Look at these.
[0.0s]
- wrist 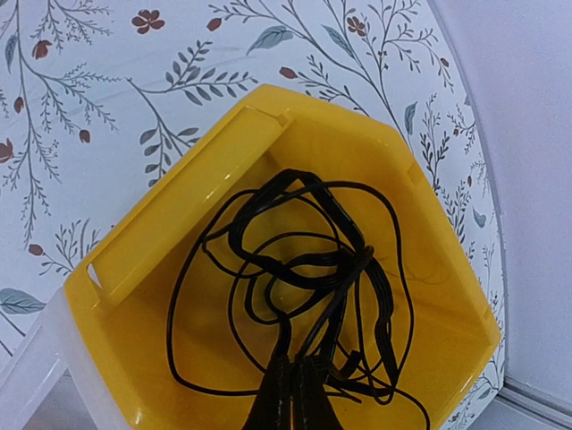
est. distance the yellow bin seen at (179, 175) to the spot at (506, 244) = 347 millimetres
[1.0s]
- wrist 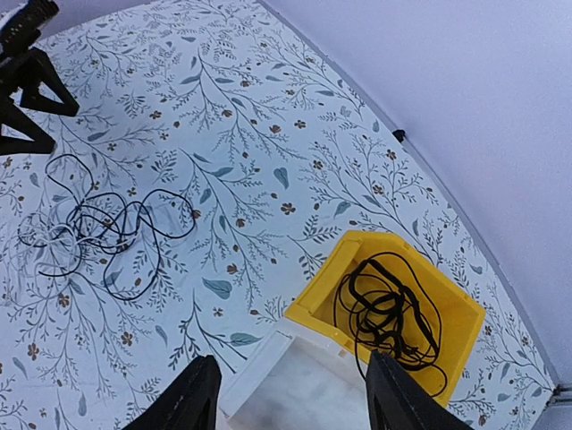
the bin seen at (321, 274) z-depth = 303 millimetres
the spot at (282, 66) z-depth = 493 millimetres
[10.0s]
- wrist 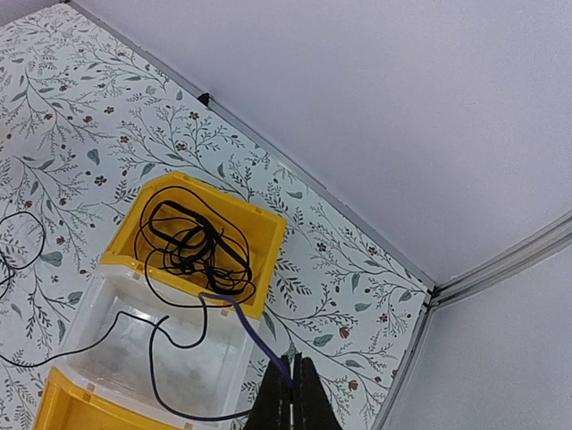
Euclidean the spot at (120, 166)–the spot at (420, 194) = 440 millimetres
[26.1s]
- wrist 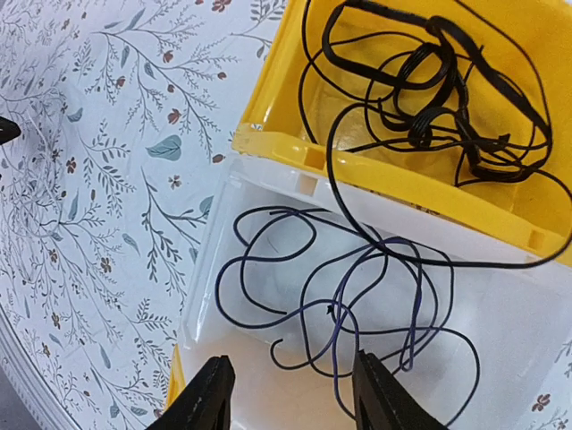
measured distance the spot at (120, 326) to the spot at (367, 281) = 208 millimetres
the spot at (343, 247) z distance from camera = 176 millimetres
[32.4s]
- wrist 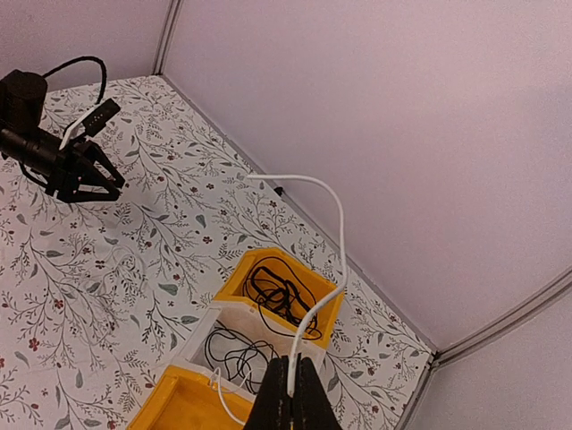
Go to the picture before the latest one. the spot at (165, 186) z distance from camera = 211 millimetres
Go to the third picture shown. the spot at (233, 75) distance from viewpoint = 479 millimetres
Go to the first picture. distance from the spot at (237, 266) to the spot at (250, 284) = 12 millimetres
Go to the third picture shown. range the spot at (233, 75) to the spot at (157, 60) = 197 millimetres
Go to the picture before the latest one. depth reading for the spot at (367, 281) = 173 millimetres
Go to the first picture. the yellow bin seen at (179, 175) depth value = 107 millimetres
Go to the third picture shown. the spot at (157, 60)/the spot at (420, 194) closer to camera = the spot at (420, 194)
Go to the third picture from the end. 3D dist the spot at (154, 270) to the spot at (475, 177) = 406 millimetres
